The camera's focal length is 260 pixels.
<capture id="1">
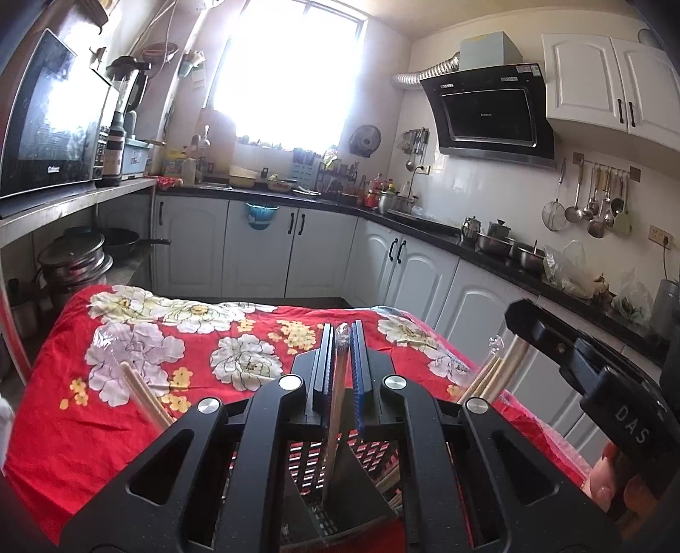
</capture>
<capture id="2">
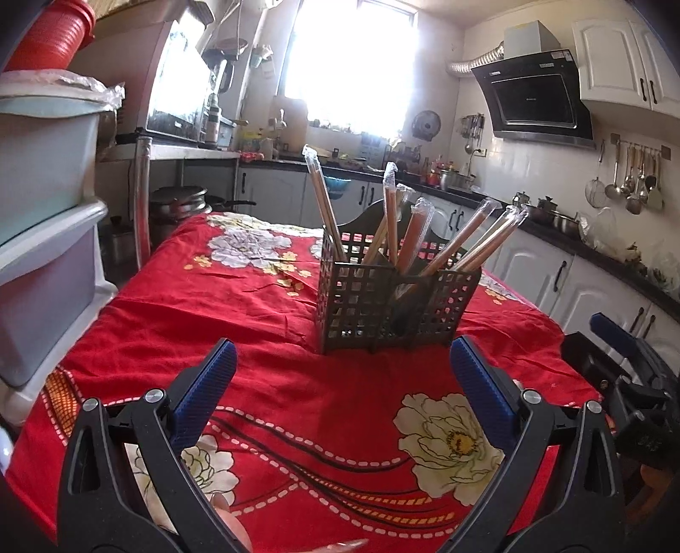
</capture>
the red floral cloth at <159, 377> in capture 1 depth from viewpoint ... 0.3 m
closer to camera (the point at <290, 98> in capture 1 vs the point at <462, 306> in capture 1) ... the point at <462, 306> in capture 1
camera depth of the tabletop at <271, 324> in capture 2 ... 0.3 m
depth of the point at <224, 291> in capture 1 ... 1.5 m
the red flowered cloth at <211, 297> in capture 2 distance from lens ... 0.3 m
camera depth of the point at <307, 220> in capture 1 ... 1.6 m
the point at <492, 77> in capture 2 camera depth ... 1.2 m
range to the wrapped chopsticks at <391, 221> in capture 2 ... 0.2 m
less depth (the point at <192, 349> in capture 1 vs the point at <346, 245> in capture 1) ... the point at <192, 349> in capture 1
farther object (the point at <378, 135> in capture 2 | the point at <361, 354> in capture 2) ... the point at <378, 135> in capture 2
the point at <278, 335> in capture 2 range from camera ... 0.3 m
